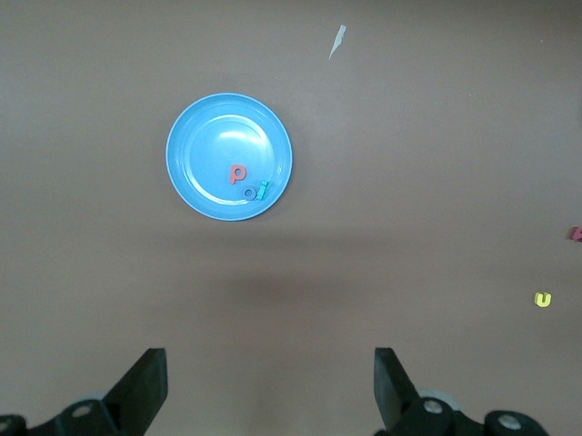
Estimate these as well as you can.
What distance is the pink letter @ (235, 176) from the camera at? Depth: 57.3 cm.
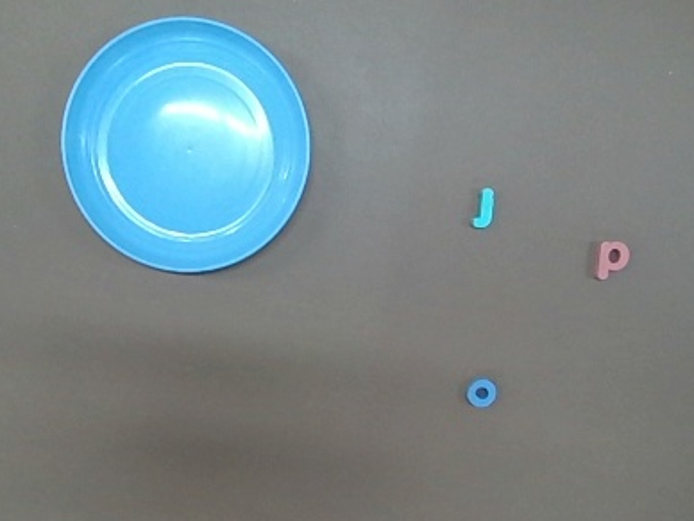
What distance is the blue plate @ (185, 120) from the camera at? Depth: 56.5 cm.
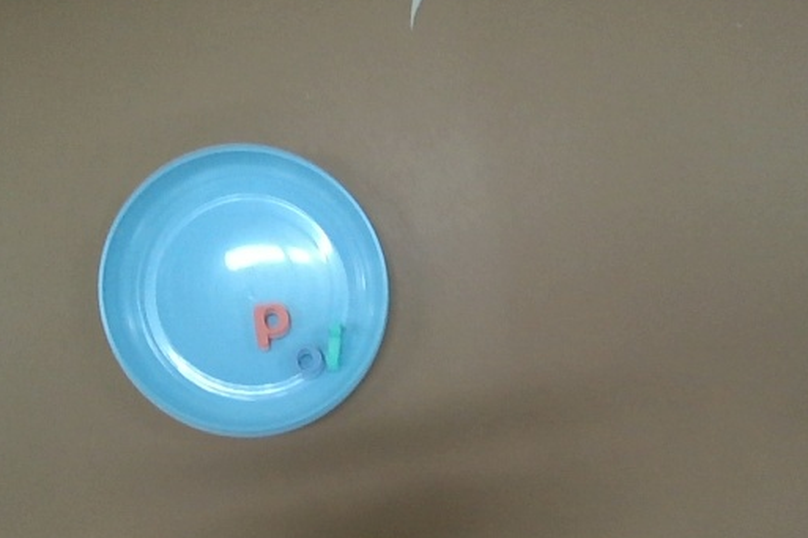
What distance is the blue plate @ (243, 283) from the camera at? Depth: 43.6 cm.
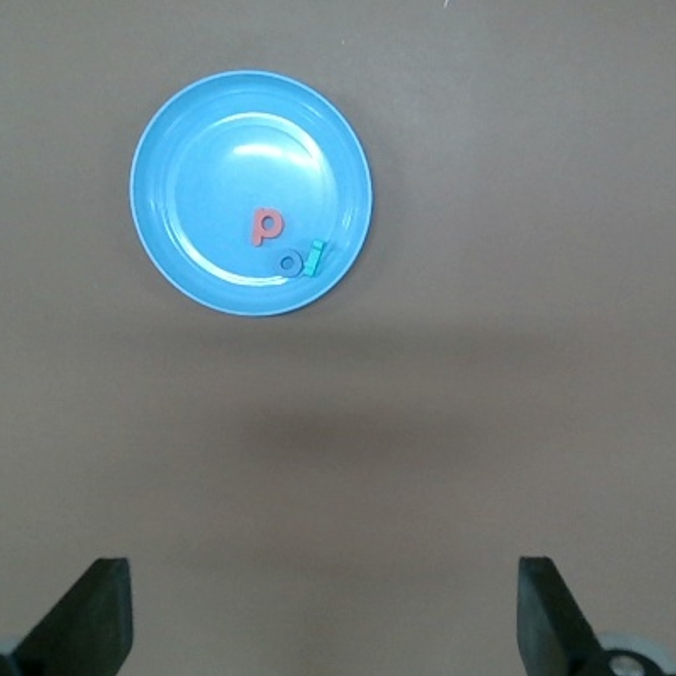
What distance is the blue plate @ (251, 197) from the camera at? Depth: 55.5 cm.
